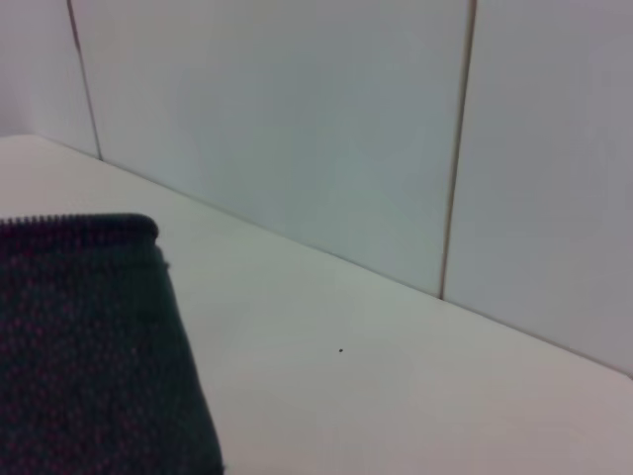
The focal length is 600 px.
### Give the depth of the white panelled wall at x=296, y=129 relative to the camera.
Roughly 37.8 centimetres.

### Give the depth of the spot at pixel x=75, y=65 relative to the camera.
Roughly 51.3 centimetres.

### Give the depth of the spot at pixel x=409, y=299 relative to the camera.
Roughly 37.0 centimetres.

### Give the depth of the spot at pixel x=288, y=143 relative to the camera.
Roughly 38.9 centimetres.

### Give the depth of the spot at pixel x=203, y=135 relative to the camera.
Roughly 44.1 centimetres.

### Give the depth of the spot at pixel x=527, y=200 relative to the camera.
Roughly 30.1 centimetres.

